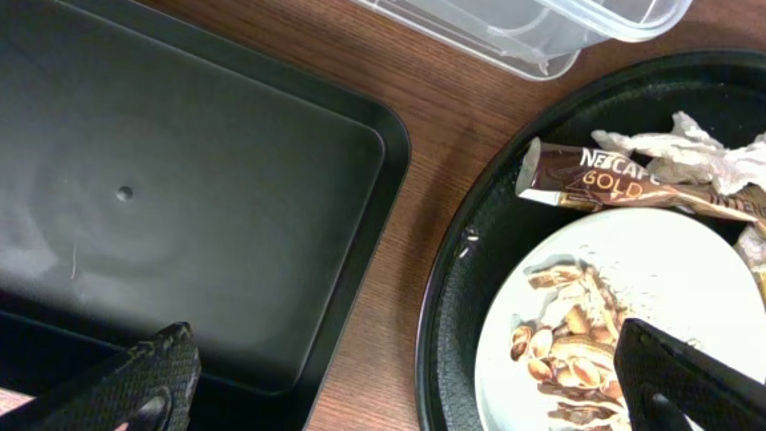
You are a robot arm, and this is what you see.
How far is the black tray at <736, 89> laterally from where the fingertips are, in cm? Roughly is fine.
Right: 21 centimeters.
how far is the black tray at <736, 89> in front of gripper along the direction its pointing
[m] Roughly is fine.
Approximately 0.21 meters.
